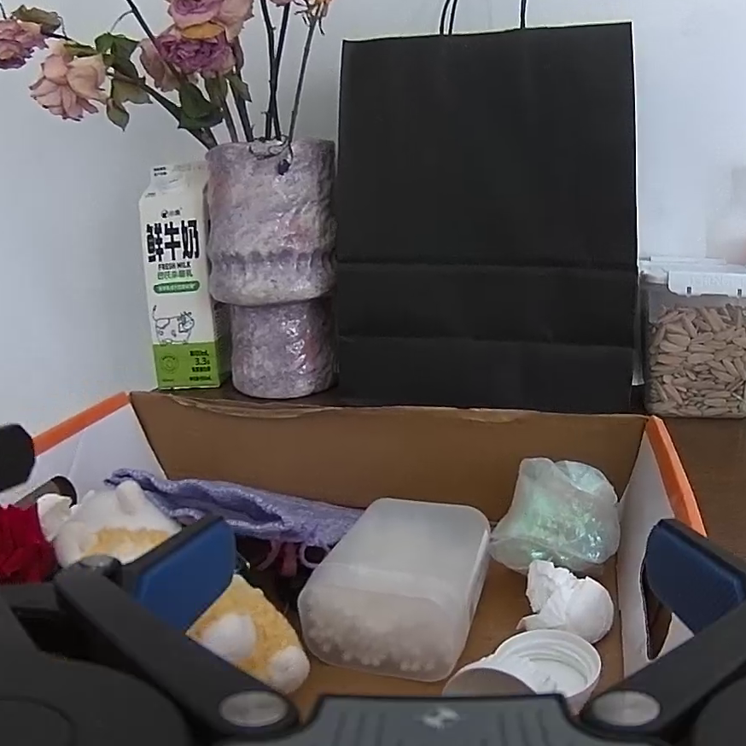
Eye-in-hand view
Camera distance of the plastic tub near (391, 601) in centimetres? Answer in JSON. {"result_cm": 23.7}
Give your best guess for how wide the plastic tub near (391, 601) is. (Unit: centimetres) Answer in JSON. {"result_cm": 6.7}
